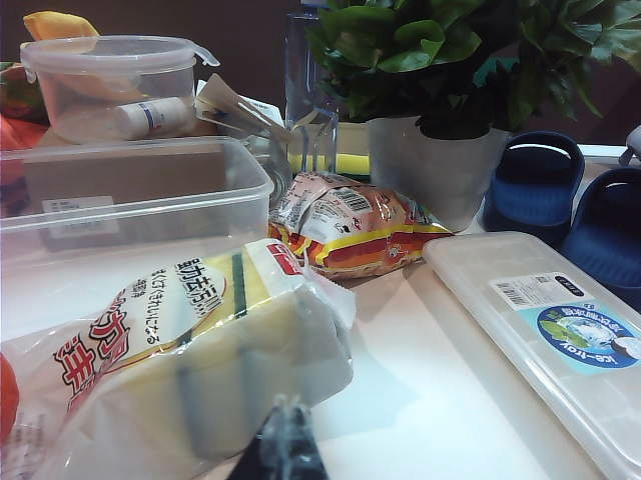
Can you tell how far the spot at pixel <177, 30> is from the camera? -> About 63.4 cm from the camera.
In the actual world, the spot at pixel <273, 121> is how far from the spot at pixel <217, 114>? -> I'd say 6.0 cm.
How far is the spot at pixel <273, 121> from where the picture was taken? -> 49.4 cm from the camera.
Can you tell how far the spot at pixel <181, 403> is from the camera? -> Depth: 21.6 cm.
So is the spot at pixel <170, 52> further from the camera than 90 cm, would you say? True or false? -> false
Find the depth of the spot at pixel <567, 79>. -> It's 35.9 cm away.
